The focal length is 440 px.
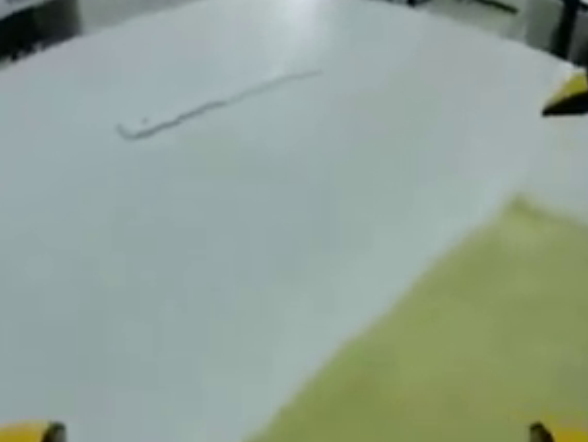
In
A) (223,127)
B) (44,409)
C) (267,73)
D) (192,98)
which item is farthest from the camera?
(267,73)

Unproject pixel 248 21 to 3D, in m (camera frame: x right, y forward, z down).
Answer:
(-0.091, 0.824, -0.405)

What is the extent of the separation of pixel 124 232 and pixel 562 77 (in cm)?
71.1

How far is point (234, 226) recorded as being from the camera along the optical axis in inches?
13.74

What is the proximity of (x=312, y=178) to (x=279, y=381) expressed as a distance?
20.2cm

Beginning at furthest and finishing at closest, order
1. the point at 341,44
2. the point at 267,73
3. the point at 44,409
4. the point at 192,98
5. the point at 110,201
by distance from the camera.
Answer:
the point at 341,44 → the point at 267,73 → the point at 192,98 → the point at 110,201 → the point at 44,409

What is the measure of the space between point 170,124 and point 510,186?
0.374 m

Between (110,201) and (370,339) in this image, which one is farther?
(110,201)

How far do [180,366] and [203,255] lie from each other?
97 millimetres

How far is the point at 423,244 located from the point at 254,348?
0.152 metres

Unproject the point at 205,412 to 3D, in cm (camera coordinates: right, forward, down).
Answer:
(-5.1, 22.9, 10.8)

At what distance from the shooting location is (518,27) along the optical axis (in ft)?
6.306

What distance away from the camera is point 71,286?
0.997 feet

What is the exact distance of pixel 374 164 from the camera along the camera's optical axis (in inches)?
16.16

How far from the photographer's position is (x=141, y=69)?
0.649m

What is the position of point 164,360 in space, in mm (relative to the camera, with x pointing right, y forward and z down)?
(-81, 256, 86)

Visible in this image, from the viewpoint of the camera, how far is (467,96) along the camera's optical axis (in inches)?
21.06

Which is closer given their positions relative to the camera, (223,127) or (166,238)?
(166,238)

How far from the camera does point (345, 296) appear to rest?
0.292 metres

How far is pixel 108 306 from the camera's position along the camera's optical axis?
0.289 m

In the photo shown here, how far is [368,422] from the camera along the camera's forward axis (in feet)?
0.711

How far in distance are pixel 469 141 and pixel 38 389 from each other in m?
0.458

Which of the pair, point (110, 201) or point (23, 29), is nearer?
point (110, 201)
